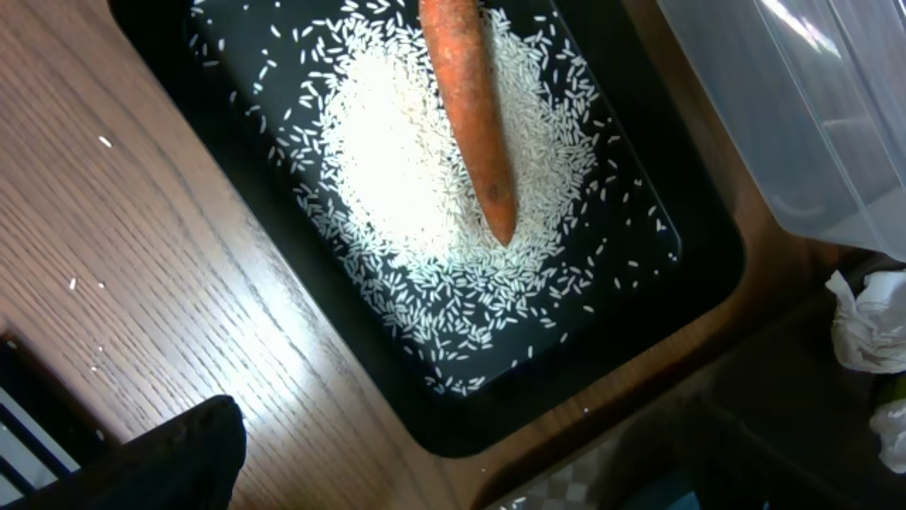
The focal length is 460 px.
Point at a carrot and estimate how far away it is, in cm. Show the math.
Position in the image: (473, 129)
Edge pixels: (452, 125), (501, 115)
Apparent span = sqrt((501 - 452)**2 + (125 - 115)**2) = 50 px
Actual span ~ 2.4 cm
Depth = focal length * actual span / apparent span = 460 * 2.4 / 50 = 22.1 cm
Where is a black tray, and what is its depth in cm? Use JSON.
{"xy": [457, 425], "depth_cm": 25.0}
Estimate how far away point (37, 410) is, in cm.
23.8
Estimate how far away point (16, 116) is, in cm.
22.5
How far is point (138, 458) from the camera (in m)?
0.07
